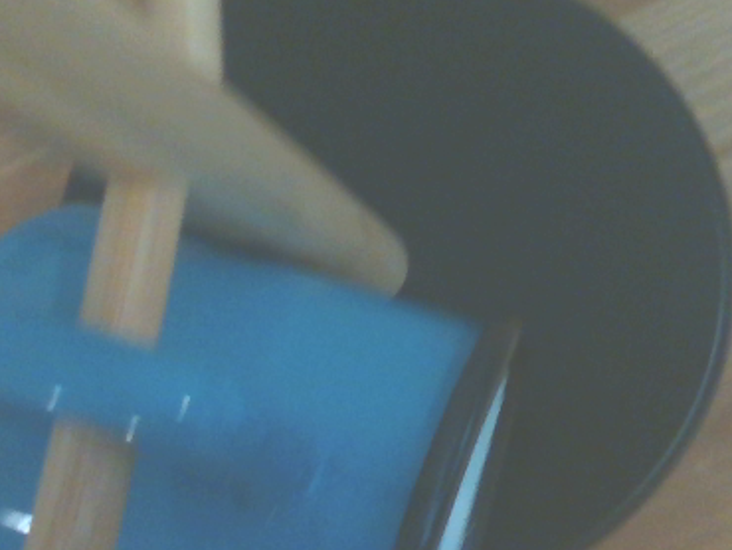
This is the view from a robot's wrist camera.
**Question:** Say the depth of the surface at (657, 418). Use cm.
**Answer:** 23.1 cm

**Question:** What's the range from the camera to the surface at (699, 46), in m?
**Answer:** 0.269 m

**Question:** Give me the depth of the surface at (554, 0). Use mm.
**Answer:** 252 mm

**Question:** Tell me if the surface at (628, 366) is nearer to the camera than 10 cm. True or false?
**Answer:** false

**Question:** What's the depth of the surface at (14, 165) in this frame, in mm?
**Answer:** 306 mm

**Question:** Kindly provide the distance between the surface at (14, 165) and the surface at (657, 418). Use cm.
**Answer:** 17.3 cm

